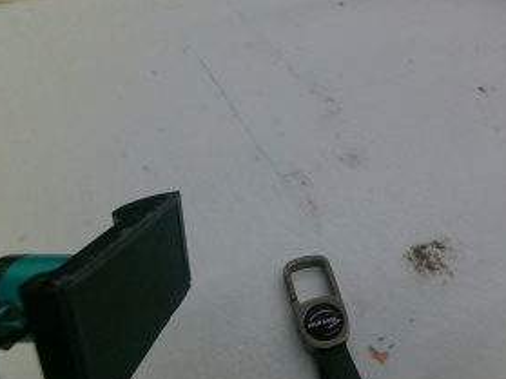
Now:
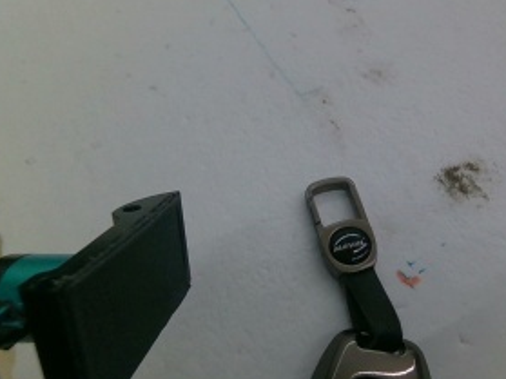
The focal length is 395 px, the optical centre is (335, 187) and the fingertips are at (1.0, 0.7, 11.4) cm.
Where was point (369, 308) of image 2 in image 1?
out of view
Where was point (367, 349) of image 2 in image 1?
out of view
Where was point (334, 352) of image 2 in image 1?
out of view
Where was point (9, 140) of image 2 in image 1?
[5, 216]
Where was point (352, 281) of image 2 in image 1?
[325, 357]
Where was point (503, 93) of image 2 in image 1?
[466, 176]
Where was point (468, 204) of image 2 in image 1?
[435, 280]
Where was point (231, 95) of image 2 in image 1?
[218, 176]
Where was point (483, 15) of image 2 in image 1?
[447, 105]
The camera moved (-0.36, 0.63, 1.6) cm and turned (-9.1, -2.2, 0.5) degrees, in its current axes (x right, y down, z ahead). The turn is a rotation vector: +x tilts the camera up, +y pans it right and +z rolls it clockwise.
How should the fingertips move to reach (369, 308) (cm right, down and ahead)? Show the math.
Same point in image 1: out of view, so can't triangulate
Depth ≈ 13.1 cm
Right of the camera = (x - centre x) × depth / focal length = (369 - 335) × 13.1 / 395 = 1.1 cm
Down from the camera = (y - centre y) × depth / focal length = (308 - 187) × 13.1 / 395 = 4.0 cm
Offset = (right, down, depth) - fingertips = (1.1, 4.0, 13.1) - (1.0, 0.7, 11.4) = (0.1, 3.3, 1.7) cm
Would closing now pinch that exact spot? no
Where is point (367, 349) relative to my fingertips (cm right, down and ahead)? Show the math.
Same point in image 1: out of view, so can't triangulate
Depth ≈ 12.2 cm
Right of the camera = (x - centre x) × depth / focal length = (367 - 335) × 12.2 / 395 = 1.0 cm
Down from the camera = (y - centre y) × depth / focal length = (349 - 187) × 12.2 / 395 = 5.0 cm
Offset = (right, down, depth) - fingertips = (1.0, 5.0, 12.2) - (1.0, 0.7, 11.4) = (0.0, 4.3, 0.8) cm
Would closing now pinch that exact spot? no
